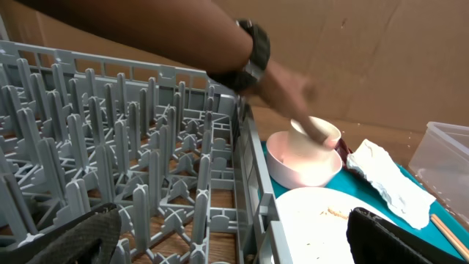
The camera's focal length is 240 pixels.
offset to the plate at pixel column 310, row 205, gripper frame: Right 10.3 cm / down 16.0 cm / forward 17.7 cm
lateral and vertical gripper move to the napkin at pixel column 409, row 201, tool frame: Right 26.1 cm / down 17.5 cm
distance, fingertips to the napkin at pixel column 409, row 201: 37.3 cm
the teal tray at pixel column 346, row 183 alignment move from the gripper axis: Right 18.6 cm / down 17.8 cm
